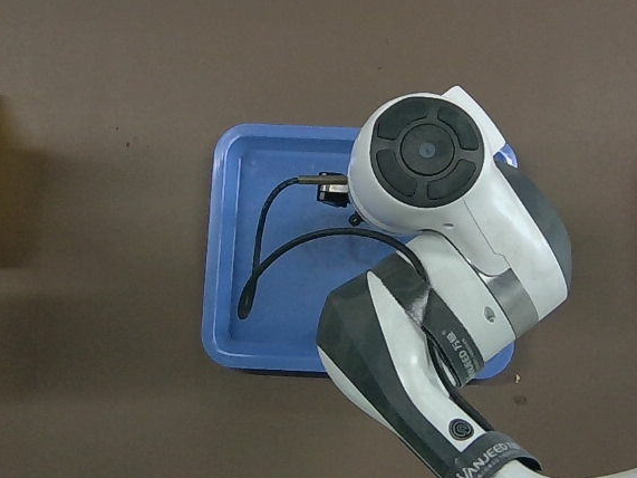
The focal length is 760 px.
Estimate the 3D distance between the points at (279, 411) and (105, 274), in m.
0.246
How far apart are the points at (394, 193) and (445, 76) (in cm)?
45.8
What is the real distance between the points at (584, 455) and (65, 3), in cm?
77.2
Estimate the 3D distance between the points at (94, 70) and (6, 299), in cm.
27.4
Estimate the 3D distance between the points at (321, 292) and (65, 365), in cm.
29.2
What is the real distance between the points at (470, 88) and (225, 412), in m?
0.453
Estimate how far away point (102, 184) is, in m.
0.866
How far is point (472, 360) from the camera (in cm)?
49.0
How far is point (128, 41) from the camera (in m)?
0.882
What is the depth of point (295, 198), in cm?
85.7
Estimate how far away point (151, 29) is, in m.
0.884
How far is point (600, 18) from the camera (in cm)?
88.4
